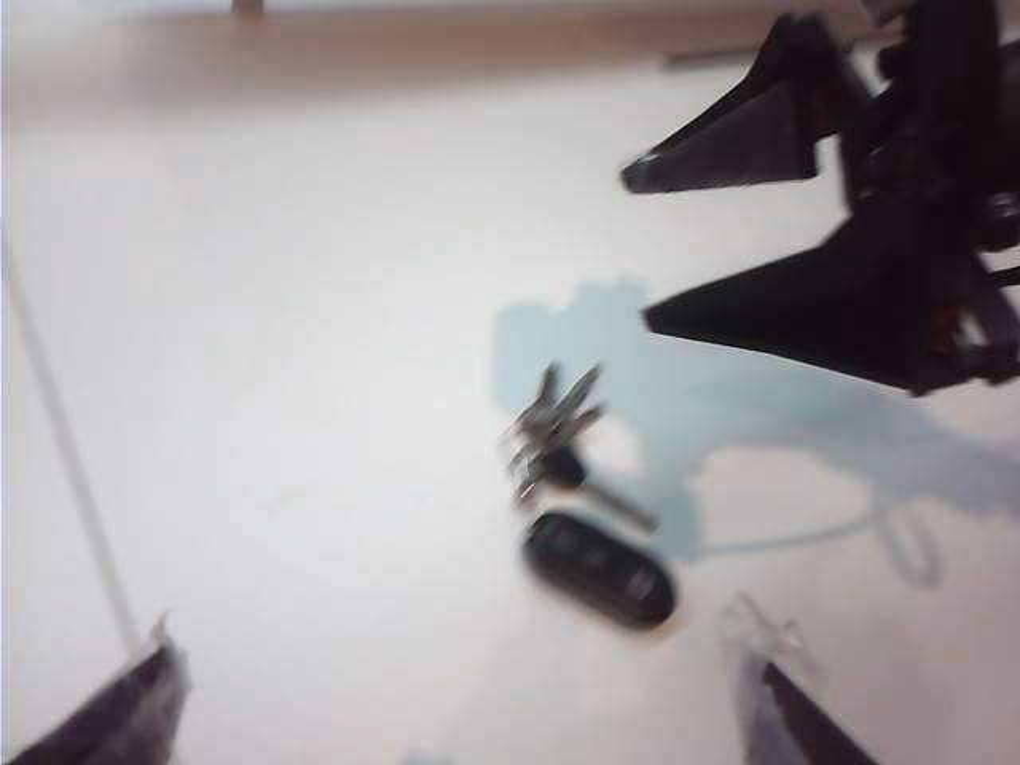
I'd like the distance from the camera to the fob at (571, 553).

Depth: 306 millimeters.

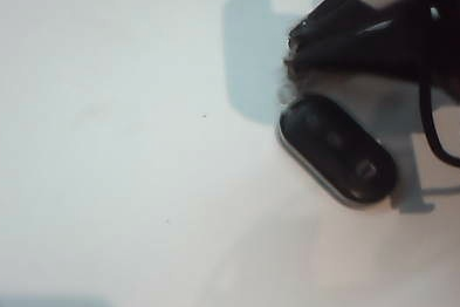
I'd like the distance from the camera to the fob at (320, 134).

Depth: 265 millimeters.

